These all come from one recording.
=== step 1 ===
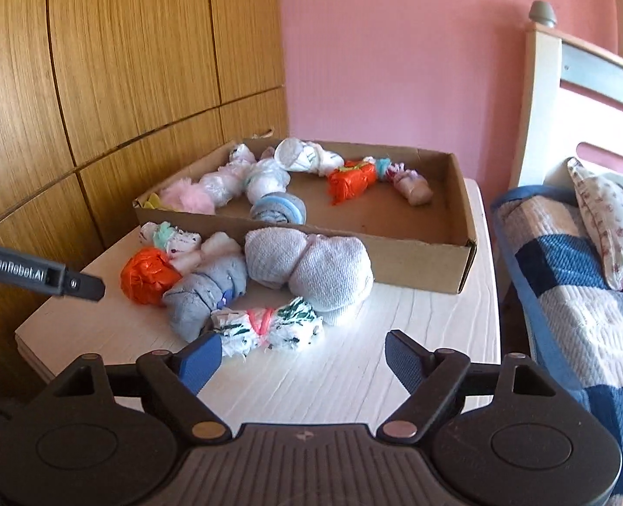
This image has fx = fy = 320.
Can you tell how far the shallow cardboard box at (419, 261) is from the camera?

Around 22.2 centimetres.

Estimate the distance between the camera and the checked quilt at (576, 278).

Around 41.2 centimetres.

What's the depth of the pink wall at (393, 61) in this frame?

Around 68.6 centimetres.

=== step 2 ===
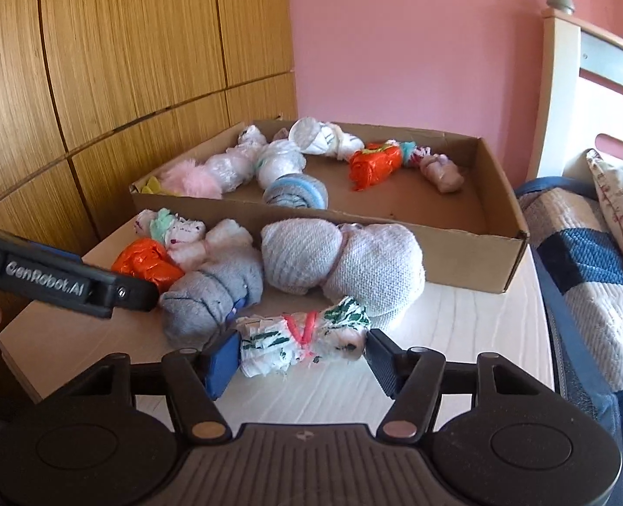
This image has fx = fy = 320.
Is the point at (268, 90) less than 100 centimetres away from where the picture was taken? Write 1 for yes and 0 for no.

1

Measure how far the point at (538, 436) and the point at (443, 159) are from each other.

Around 29.5 centimetres.

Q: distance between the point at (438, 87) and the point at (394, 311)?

Around 71.6 centimetres.

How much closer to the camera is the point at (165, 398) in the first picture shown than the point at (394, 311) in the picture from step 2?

9.9 centimetres.

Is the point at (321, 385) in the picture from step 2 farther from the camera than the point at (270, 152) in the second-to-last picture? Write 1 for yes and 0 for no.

0

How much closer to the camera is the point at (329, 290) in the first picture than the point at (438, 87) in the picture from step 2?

47.1 centimetres.

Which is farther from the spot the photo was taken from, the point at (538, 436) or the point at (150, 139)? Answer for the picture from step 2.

The point at (150, 139).

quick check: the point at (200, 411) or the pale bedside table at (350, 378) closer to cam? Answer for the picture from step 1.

The point at (200, 411).

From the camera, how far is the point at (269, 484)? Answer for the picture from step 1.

Around 4.2 centimetres.

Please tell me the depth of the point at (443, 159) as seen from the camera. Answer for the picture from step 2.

Around 29.7 centimetres.

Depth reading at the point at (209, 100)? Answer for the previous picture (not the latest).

Around 52.4 centimetres.

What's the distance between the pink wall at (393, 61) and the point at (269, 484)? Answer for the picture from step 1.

Around 85.2 centimetres.

